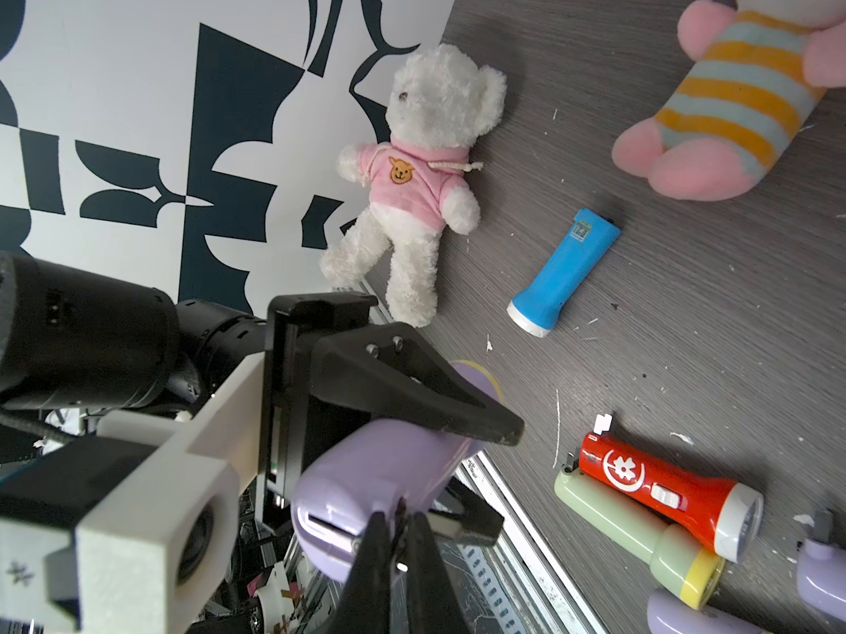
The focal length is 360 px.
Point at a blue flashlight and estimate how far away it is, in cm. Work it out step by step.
Pixel: (534, 308)
Opposite edges: (547, 261), (578, 284)
Size in the image = sqrt((578 - 547)^2 + (284 - 261)^2) = 39 px
True size ≈ 3.5 cm
Distance = focal length * true size / size in the image = 360 * 3.5 / 39 = 32.3 cm
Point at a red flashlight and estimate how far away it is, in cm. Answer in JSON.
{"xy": [716, 506], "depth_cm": 24.1}
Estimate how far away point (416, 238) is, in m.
0.47
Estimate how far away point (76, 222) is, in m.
0.49
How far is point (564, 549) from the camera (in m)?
0.37
